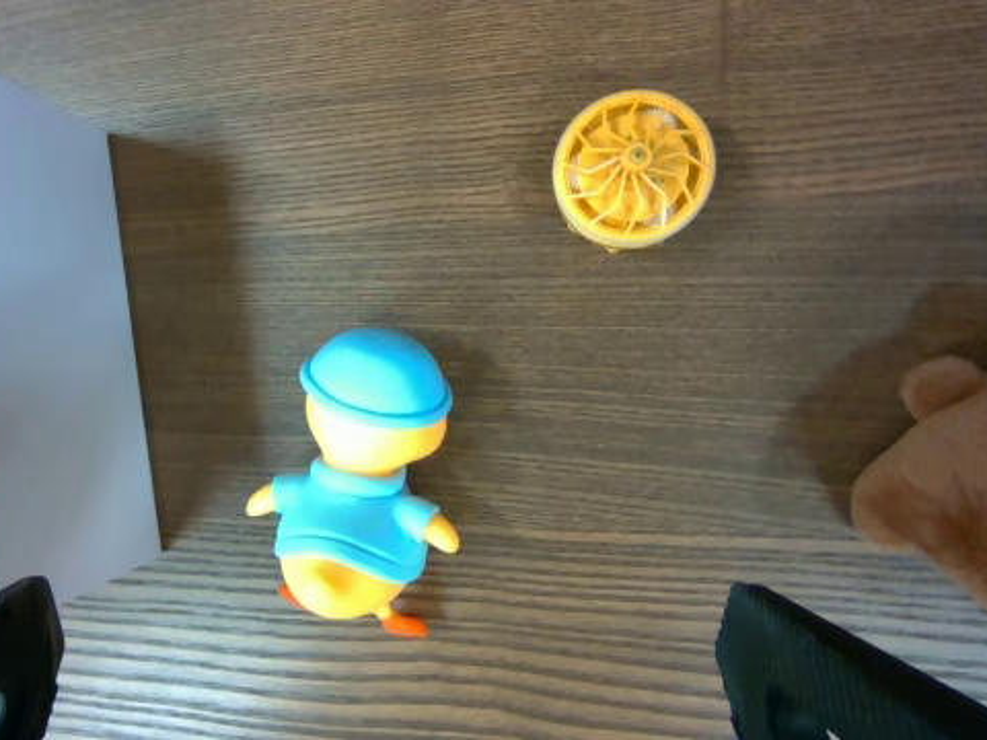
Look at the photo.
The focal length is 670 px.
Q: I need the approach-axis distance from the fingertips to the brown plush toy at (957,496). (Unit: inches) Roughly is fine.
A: 3
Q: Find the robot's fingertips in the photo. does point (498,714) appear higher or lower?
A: lower
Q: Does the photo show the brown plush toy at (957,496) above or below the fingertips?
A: above
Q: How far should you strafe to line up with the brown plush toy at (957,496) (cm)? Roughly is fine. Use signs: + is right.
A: +15
